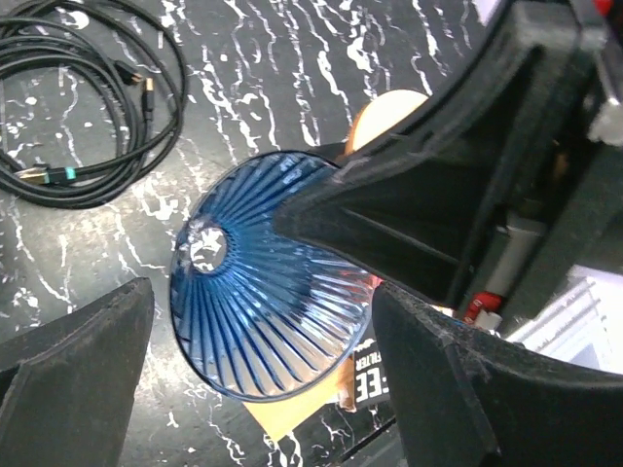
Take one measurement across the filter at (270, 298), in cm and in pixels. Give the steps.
Actual span ~ 9.0 cm
Edges: (227, 175), (302, 389)
Span in the image = sqrt((302 - 227)**2 + (389 - 175)**2) = 227 px
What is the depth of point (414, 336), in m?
0.109
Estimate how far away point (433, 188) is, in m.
0.137
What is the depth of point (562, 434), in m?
0.056
